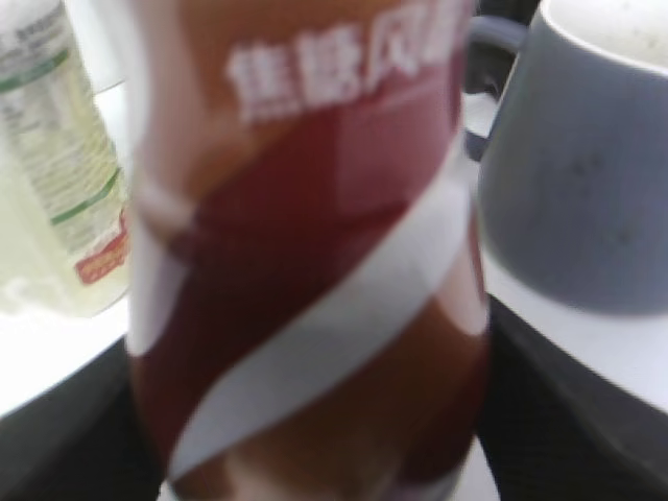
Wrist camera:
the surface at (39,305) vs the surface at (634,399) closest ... the surface at (634,399)
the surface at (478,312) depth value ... 109mm
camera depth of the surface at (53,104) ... 132mm
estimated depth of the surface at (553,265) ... 156mm
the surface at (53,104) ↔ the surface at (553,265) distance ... 147mm
